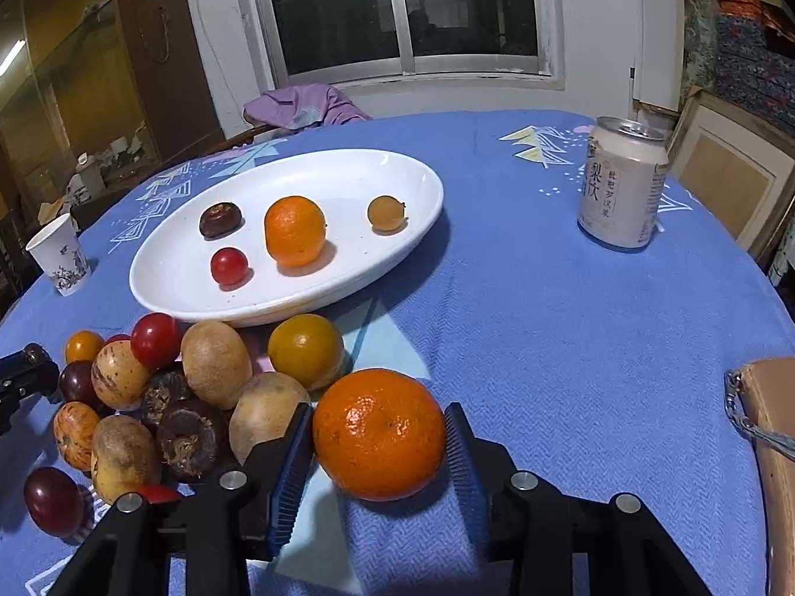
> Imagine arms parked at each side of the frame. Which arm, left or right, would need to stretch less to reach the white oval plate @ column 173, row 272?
left
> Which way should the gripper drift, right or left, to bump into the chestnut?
left
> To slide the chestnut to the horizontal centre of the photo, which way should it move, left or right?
right
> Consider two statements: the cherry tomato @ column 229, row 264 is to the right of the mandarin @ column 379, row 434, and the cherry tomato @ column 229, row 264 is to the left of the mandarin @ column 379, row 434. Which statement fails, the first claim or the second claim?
the first claim
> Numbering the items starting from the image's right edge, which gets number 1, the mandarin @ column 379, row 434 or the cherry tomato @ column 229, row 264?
the mandarin
